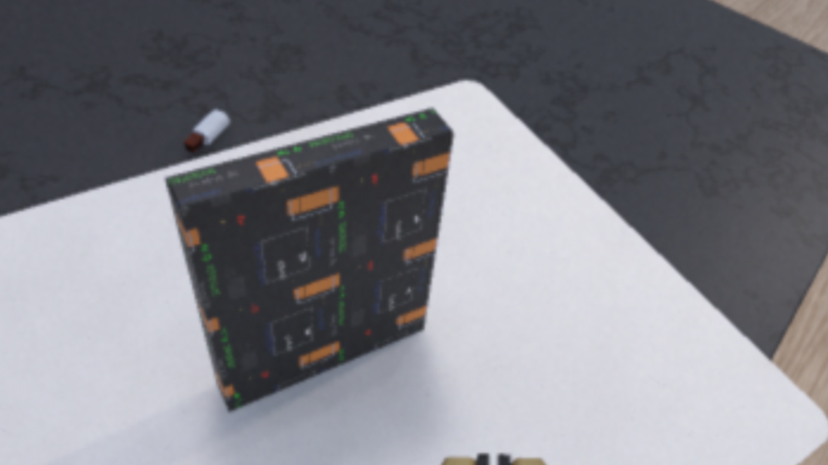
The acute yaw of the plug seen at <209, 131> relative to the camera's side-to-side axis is 68 degrees.
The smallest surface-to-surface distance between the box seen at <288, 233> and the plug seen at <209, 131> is 6.8 in.
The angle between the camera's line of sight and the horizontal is 47 degrees.
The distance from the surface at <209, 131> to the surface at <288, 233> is 8.9 in.
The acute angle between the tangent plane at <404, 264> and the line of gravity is 0 degrees.
